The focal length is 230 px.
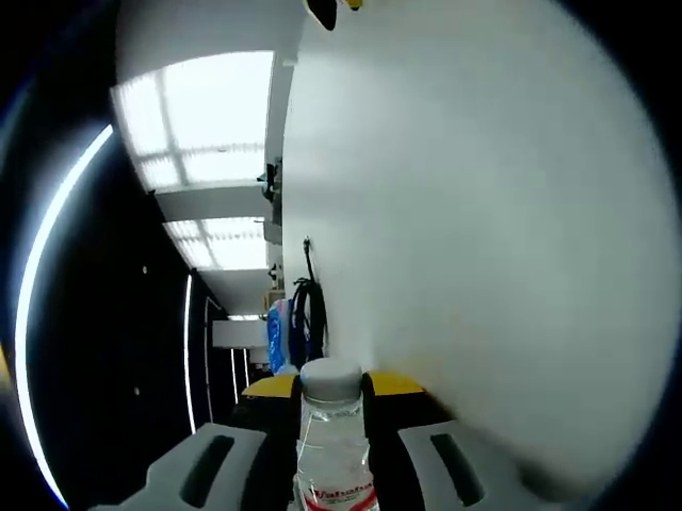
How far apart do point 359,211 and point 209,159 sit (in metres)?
2.878

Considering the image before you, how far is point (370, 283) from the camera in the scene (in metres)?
0.144

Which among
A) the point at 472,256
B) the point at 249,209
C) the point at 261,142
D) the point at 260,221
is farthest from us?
the point at 260,221

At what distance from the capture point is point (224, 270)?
505.9cm

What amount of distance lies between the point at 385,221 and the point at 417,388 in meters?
0.088

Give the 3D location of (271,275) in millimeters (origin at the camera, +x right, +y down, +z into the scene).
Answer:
(-1211, 110, 3895)

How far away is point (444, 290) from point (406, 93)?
10.0 centimetres

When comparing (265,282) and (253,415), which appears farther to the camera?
(265,282)

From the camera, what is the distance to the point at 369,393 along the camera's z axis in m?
0.087

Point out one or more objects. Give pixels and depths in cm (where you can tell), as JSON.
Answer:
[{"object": "blue packet", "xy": [278, 335], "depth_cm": 38.9}, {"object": "clear water bottle", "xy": [330, 431]}, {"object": "coiled black cable", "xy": [311, 317]}]

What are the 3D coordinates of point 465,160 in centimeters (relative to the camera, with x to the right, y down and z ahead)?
(4.4, -3.8, 6.2)

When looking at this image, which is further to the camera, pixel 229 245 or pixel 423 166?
pixel 229 245

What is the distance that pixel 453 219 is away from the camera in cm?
7.2

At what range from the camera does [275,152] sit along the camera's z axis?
7.288 feet

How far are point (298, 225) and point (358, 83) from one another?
0.389 metres

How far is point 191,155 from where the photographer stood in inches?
80.12

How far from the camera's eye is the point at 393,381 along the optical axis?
94 mm

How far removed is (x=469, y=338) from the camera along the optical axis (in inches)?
2.54
